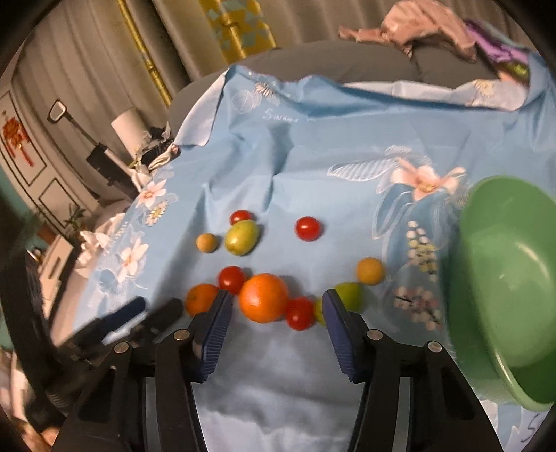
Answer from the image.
If you measured from the camera, would pixel x=139, y=222 or pixel x=219, y=212 be closer? pixel x=219, y=212
Which is closer to the camera if you compare pixel x=210, y=77 and pixel x=391, y=290? pixel x=391, y=290
In this image, which is closer: pixel x=205, y=366 or pixel x=310, y=348? pixel x=205, y=366
Would pixel x=280, y=313 be more than 31 centimetres from the camera in this shot? No.
